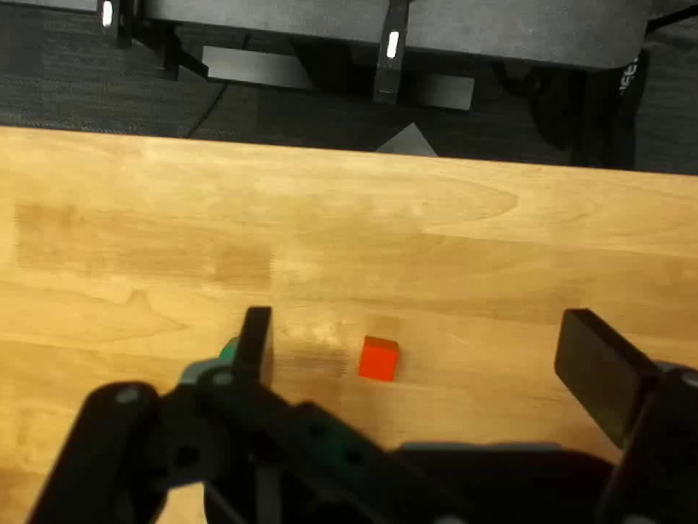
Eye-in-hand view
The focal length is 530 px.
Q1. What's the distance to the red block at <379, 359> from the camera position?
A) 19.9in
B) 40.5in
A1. A) 19.9in

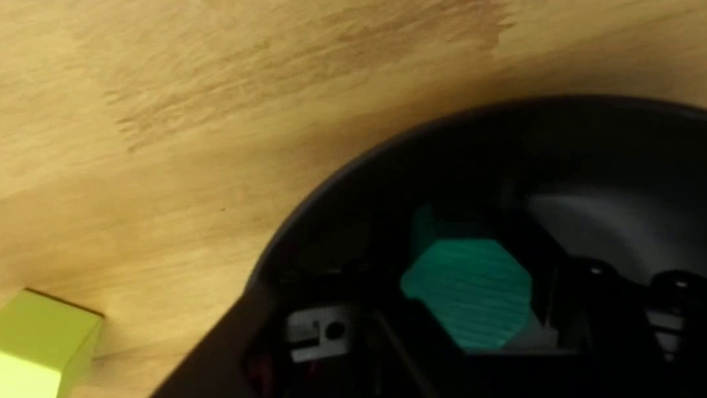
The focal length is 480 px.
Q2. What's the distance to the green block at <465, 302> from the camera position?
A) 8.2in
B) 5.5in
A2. B) 5.5in

